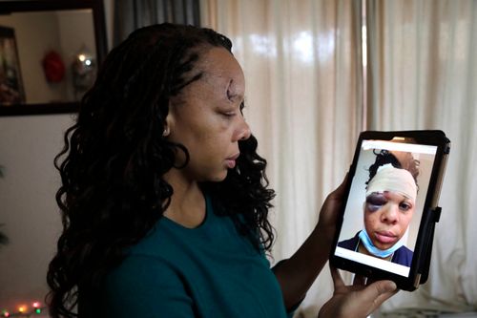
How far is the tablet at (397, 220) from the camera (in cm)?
81.9
